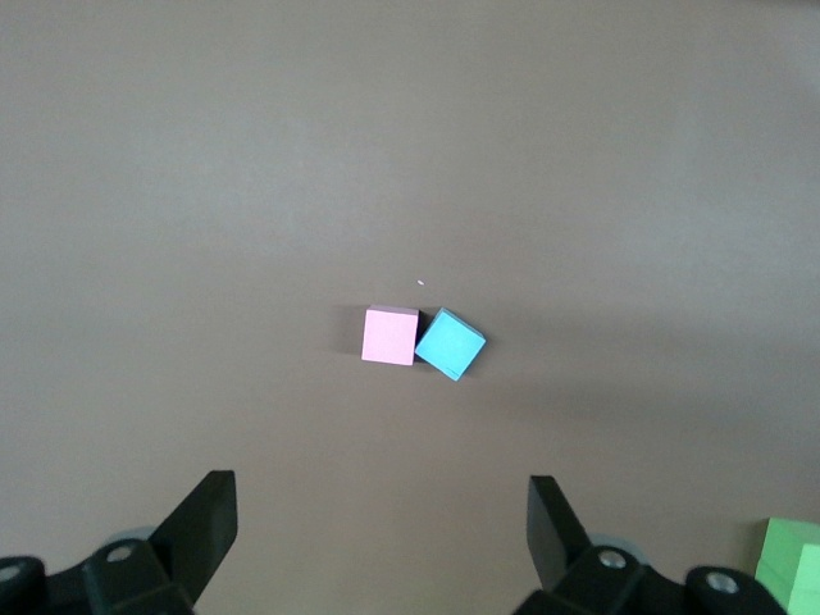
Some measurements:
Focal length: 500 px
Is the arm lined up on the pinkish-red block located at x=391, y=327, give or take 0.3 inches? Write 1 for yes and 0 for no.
0
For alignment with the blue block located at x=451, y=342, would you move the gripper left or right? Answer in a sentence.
Relative to the gripper, the blue block located at x=451, y=342 is on the right.
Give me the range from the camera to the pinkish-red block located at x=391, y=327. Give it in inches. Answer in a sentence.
From where the picture was taken, the pinkish-red block located at x=391, y=327 is about 22.6 inches away.
